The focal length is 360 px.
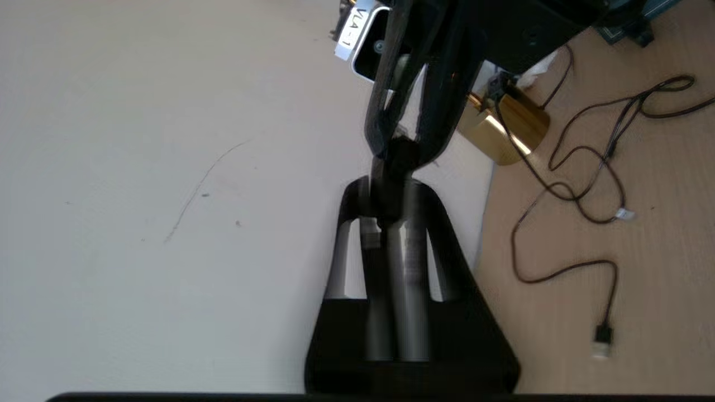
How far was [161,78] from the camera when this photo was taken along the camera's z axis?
428mm

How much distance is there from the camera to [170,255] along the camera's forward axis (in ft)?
1.187

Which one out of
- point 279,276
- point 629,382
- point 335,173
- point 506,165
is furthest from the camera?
point 506,165

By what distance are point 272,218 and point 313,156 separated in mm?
110

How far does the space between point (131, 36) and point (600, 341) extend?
597 mm

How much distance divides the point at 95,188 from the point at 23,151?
67mm

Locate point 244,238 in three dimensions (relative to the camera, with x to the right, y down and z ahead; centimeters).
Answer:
(-12.5, 3.6, 40.3)

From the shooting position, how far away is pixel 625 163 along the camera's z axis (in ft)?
1.377

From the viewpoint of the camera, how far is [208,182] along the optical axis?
409mm

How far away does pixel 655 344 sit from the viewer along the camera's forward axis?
0.295m

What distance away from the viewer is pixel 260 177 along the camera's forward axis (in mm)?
441

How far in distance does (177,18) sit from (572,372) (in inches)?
23.70

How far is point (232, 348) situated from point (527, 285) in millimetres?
344

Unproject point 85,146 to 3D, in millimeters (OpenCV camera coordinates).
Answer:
(-273, -60, 363)

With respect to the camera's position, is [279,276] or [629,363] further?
[279,276]

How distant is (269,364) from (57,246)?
8.68 inches

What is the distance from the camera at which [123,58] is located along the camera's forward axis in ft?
1.363

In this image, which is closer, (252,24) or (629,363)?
(629,363)

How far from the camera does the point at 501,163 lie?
24.99 inches

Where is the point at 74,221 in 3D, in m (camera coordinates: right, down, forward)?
(-0.263, 0.014, 0.335)

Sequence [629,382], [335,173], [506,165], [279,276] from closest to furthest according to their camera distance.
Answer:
[629,382] < [279,276] < [335,173] < [506,165]

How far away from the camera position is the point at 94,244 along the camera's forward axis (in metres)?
0.336

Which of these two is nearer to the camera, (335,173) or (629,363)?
(629,363)
